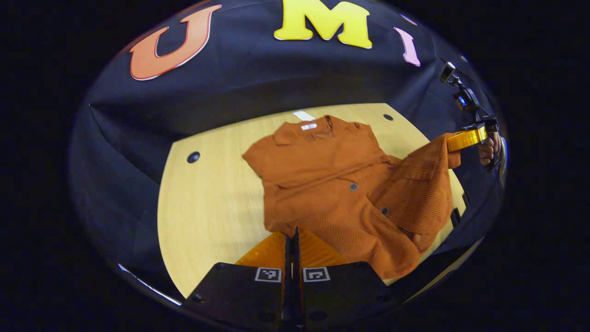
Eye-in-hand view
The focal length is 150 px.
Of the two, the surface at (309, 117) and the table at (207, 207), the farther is the surface at (309, 117).
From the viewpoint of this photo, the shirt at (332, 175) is 391 mm away.
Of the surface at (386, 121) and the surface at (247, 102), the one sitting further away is the surface at (386, 121).
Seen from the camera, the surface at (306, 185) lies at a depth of 379 mm.
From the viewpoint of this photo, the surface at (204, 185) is 415 mm away.
